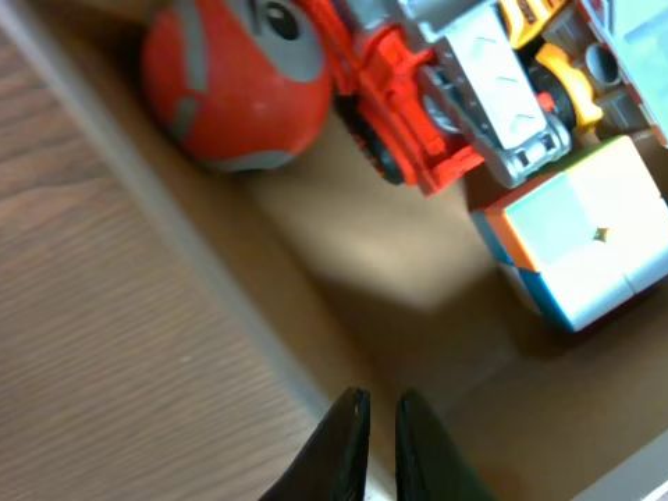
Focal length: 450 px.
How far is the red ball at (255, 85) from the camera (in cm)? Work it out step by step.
True span ~ 5.2 cm
Edges: (144, 85), (329, 85)
Apparent span = 329 - 144 = 185 px
Depth = focal length * true span / apparent span = 450 * 5.2 / 185 = 12.6 cm
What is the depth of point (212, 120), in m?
0.124
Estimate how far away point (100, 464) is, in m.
0.205
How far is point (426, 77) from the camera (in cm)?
12.9
